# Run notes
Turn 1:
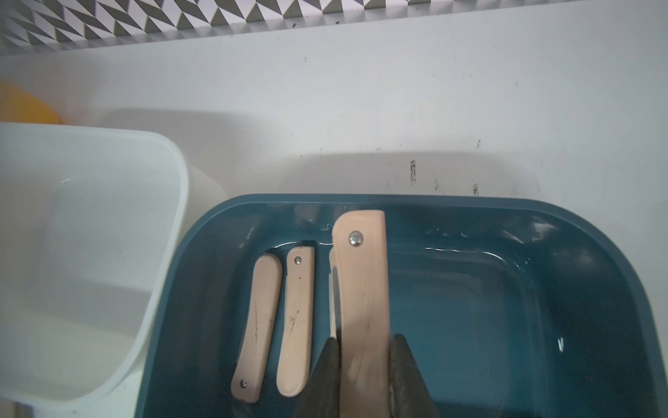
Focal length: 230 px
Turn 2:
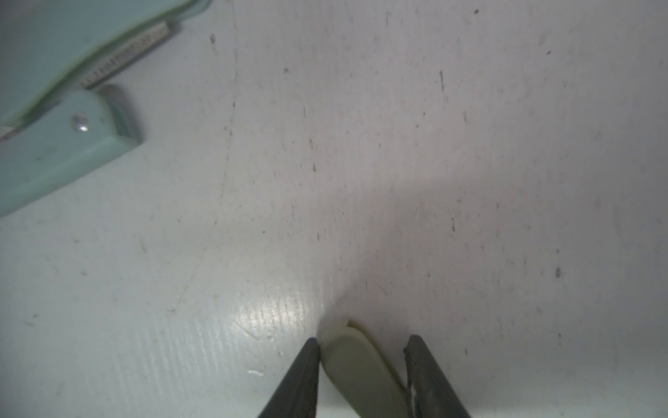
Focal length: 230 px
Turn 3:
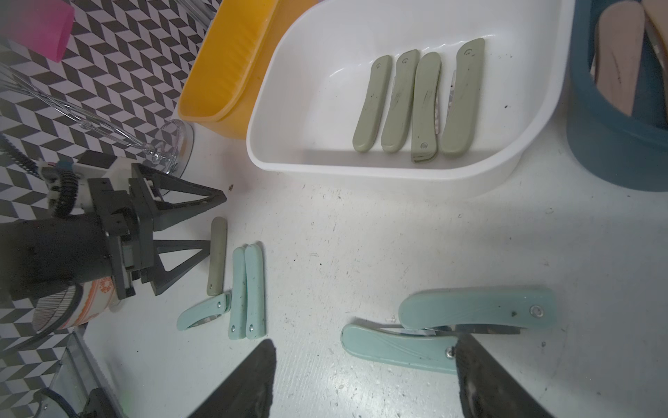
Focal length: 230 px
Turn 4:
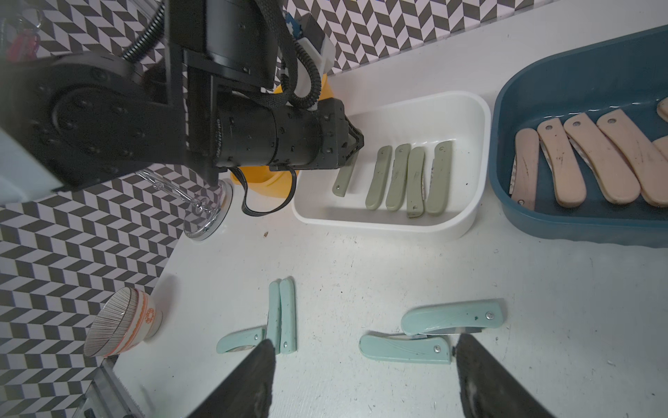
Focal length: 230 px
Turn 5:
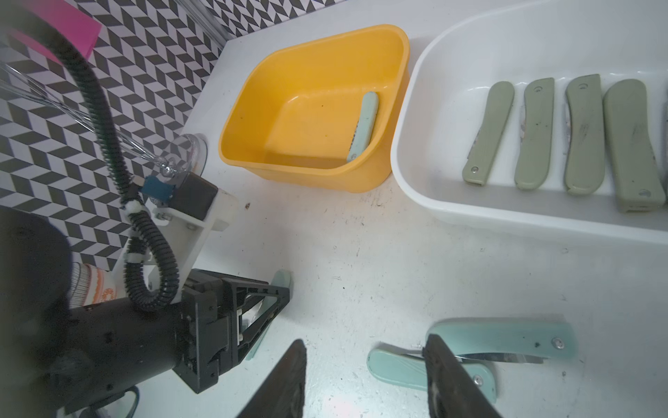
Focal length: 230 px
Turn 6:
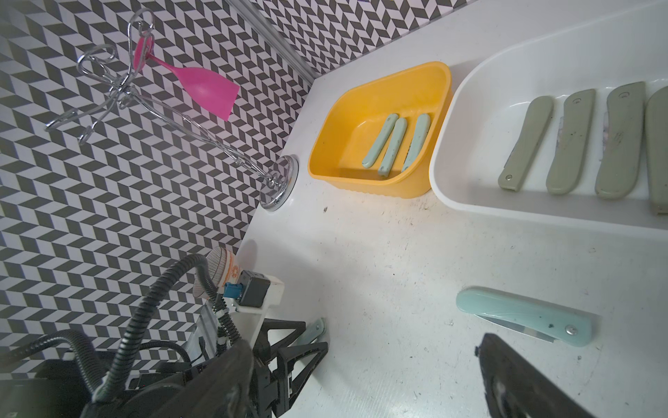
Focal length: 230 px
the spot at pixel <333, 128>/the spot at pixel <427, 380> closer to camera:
The spot at pixel <427, 380>.
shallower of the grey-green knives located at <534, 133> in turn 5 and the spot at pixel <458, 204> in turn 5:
The spot at pixel <458, 204> in turn 5.
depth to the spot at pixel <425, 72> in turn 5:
0.226 meters.
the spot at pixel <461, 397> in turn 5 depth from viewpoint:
0.062 meters.
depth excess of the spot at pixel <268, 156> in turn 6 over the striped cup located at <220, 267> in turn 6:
0.217 meters.
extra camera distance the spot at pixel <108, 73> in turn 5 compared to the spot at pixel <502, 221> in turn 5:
0.327 meters.
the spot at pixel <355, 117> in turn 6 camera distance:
0.466 meters.
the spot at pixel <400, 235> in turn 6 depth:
0.325 meters.
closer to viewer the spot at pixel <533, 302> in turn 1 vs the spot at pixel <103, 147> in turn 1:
The spot at pixel <533, 302> in turn 1.
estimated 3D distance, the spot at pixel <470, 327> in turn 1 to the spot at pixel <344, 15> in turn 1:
0.319 meters.
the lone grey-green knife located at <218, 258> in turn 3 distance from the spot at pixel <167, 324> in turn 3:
0.129 meters.
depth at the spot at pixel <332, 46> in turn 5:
0.283 meters.
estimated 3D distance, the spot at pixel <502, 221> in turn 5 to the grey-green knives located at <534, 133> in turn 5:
0.112 meters.
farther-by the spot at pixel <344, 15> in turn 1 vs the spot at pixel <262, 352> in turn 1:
0.102 meters.
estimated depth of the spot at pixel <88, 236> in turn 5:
0.486 meters.
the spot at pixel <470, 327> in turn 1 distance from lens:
0.161 meters.
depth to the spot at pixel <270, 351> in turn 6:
0.282 meters.
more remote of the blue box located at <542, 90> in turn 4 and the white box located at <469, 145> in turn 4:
The white box.
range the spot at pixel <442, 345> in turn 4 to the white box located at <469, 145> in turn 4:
0.225 meters.
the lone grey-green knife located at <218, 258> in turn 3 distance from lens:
0.299 meters.
